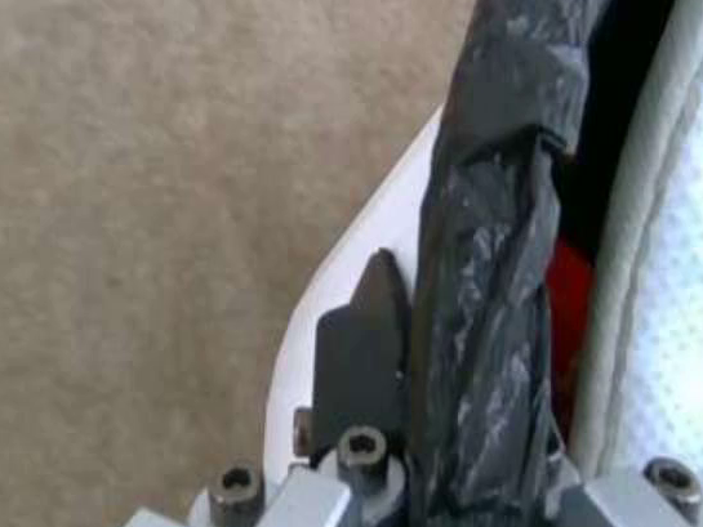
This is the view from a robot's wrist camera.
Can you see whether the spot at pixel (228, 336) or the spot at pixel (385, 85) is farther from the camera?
The spot at pixel (385, 85)
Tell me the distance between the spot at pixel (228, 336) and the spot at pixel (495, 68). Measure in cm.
29.7 centimetres
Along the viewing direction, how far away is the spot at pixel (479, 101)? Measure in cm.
9.1 centimetres
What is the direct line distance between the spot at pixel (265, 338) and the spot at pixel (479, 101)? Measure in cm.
29.5 centimetres
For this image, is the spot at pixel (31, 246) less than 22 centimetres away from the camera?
Nope
